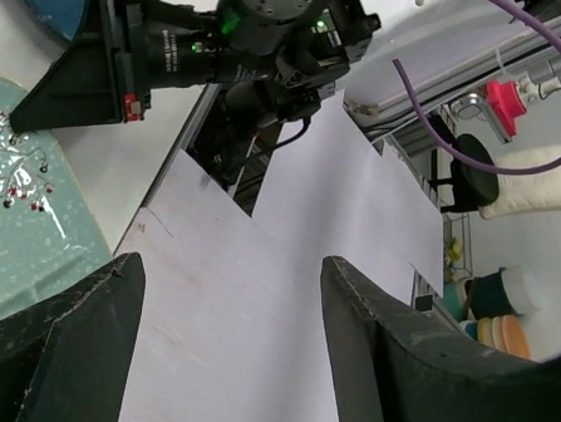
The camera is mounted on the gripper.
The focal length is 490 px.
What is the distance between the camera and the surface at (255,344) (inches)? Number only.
20.5

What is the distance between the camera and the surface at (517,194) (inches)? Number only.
77.4

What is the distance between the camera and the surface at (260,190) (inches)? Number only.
24.0

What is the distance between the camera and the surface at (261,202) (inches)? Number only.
23.8

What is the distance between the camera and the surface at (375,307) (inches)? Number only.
4.0

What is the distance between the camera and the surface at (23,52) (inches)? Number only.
16.0

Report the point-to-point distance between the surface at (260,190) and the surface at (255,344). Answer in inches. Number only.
7.5

